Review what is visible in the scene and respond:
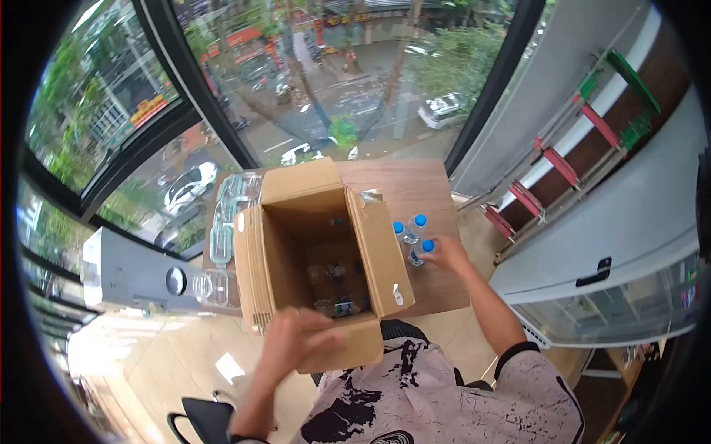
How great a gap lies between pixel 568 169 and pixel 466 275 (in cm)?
79.7

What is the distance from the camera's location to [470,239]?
1511 millimetres

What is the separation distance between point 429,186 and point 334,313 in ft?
1.784

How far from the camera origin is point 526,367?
221 millimetres

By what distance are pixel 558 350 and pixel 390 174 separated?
1.548 meters

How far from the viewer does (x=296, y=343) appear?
10.12 inches

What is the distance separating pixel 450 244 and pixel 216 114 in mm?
884

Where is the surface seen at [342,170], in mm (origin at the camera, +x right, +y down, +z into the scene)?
(-95, -138, 885)

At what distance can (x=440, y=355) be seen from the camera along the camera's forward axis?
429 mm

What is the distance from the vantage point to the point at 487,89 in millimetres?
813

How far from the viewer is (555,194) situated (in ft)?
3.845

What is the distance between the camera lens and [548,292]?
1.013 m

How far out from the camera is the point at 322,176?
423mm

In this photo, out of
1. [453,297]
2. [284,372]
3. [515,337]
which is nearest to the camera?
[284,372]

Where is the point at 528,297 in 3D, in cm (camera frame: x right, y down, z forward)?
(96.1, 54.6, 101.6)

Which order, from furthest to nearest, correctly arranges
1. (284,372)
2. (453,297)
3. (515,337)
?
(453,297), (515,337), (284,372)

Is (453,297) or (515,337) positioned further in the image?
(453,297)

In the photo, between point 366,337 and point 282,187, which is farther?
point 282,187

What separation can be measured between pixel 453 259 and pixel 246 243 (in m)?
0.426

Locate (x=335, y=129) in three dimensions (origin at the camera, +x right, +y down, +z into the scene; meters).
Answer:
(-0.894, -2.173, 6.225)

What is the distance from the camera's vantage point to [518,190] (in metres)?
1.033

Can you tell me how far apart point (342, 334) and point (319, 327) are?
3.5 centimetres
